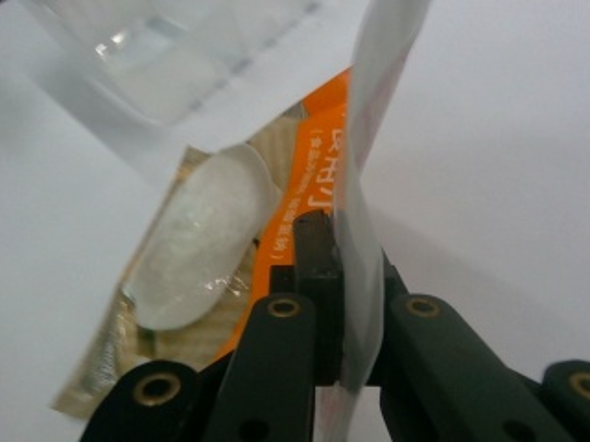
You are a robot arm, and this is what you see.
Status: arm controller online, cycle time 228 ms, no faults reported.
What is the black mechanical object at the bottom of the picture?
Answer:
It is a gripper.
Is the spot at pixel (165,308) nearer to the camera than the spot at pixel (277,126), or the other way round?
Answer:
the spot at pixel (165,308)
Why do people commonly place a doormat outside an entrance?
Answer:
It allows people to wipe dirt and moisture from their shoes before entering.
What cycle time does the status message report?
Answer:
228 ms
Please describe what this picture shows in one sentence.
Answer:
A black robotic gripper holds a thin, whitish, sheet-like item above a white surface, with a clear and orange package containing a whitish oval object behind it and a clear plastic item at the upper left.
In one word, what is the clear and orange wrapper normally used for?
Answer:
Packaging
